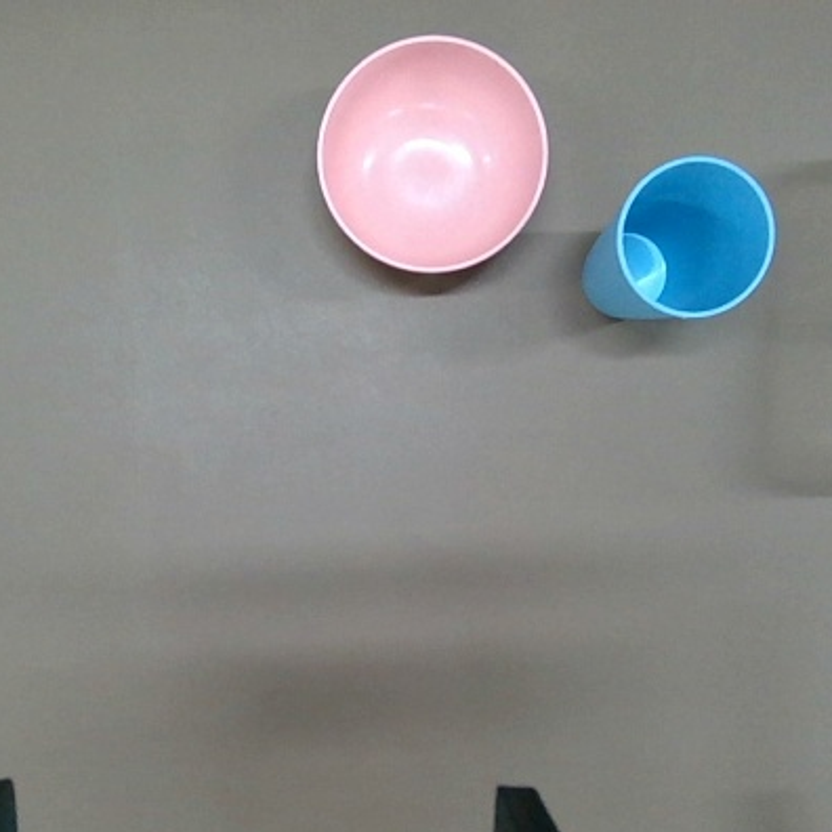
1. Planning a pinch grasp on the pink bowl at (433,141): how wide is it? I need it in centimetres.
Maybe 13.3 cm.
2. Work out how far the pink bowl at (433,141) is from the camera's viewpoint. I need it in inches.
Its depth is about 20.1 in.
